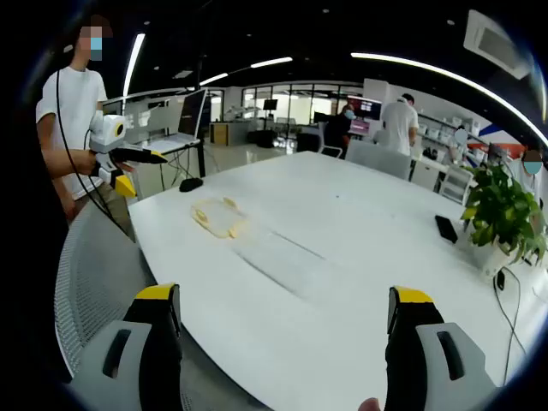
Which is nearest the camera out of the point at (184, 144) and the point at (357, 174)? The point at (184, 144).
Find the real distance, not the image one, between the point at (221, 346) and the point at (180, 86). Roughly is fine. 288 inches.
Which of the two, the point at (221, 346) or the point at (180, 86), is further from the camera? The point at (180, 86).
Camera distance of the point at (339, 322)? Roughly is fine. 9 inches.
